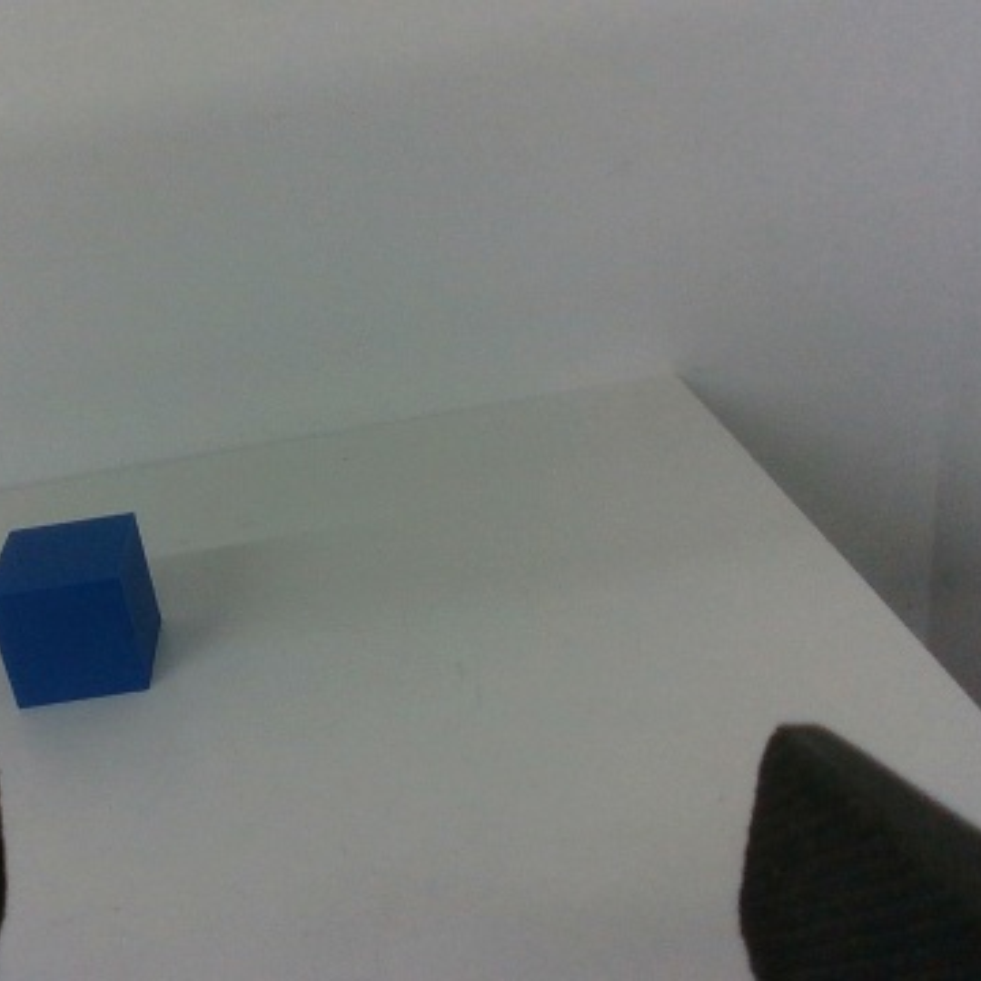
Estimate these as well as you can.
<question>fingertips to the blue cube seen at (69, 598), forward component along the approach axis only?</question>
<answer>30.1 cm</answer>
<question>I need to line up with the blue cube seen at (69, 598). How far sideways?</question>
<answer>9.4 cm left</answer>
